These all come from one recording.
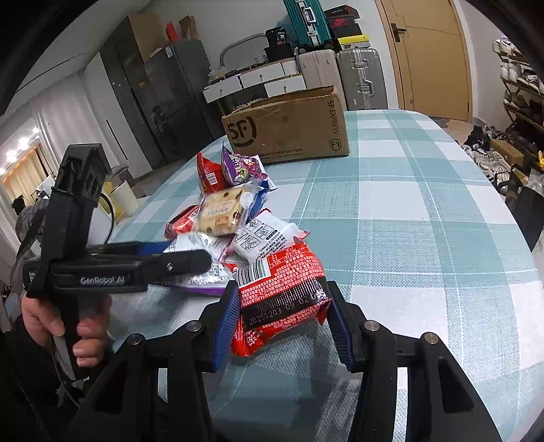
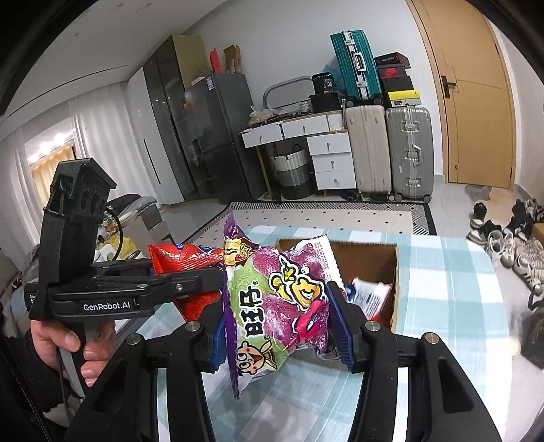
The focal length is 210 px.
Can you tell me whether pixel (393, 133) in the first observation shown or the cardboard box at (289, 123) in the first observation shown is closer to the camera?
It's the cardboard box at (289, 123) in the first observation shown.
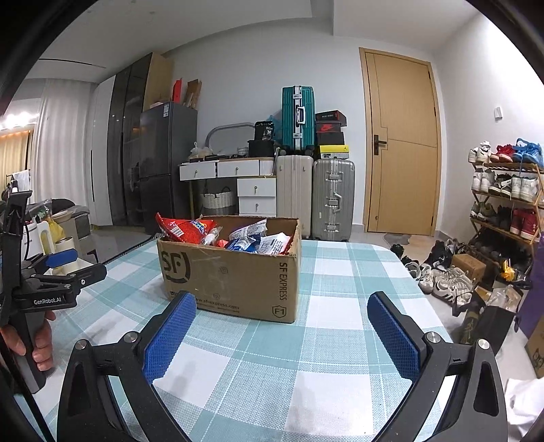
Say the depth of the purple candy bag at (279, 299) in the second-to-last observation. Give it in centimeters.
The depth is 8.5 centimetres.
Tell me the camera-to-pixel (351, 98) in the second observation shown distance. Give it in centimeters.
It's about 127.1 centimetres away.
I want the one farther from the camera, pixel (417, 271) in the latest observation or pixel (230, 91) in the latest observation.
My answer is pixel (230, 91) in the latest observation.
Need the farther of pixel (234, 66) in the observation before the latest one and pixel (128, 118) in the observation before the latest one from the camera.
Pixel (128, 118) in the observation before the latest one is further away.
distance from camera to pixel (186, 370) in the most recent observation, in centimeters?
The camera is 17.1 centimetres from pixel (186, 370) in the most recent observation.
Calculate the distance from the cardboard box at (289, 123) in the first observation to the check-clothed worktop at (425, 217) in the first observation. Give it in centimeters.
~22.8 centimetres
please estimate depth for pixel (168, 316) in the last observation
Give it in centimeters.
7.7 centimetres from the camera.
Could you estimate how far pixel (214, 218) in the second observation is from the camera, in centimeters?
Around 210.7 centimetres.
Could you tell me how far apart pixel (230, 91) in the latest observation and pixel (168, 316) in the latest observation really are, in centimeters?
About 257.6 centimetres apart.
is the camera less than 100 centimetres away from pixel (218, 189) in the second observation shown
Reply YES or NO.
NO
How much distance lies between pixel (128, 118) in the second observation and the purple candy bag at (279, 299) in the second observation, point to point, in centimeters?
Around 387.3 centimetres, point to point.
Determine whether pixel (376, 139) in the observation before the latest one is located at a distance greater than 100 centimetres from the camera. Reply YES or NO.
YES
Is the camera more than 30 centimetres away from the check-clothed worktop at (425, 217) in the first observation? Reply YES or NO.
NO
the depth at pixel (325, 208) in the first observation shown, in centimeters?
About 22.6 centimetres.
